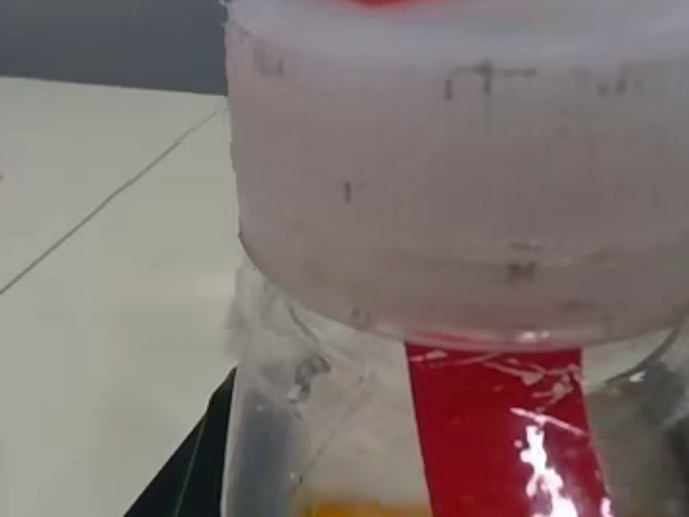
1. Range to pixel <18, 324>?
0.366 m
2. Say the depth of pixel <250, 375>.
0.071 m
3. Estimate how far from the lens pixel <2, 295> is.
0.389 m
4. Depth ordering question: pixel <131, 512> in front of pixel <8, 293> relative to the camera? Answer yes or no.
yes
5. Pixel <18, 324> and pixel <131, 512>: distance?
0.326 m
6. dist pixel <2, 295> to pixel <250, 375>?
0.355 m
